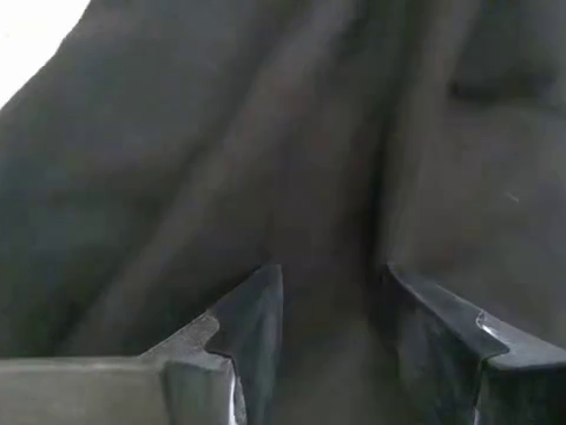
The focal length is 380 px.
### Are the gripper fingertips closer than 70mm to the dark cloth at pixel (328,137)? Answer yes or no.
yes

